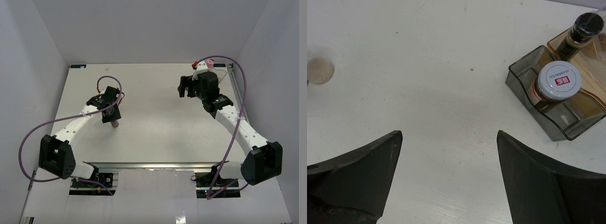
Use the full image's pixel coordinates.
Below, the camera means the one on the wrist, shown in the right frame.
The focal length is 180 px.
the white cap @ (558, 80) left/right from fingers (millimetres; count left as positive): -160
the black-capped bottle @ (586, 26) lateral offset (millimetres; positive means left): -208
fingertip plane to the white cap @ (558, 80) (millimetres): 133
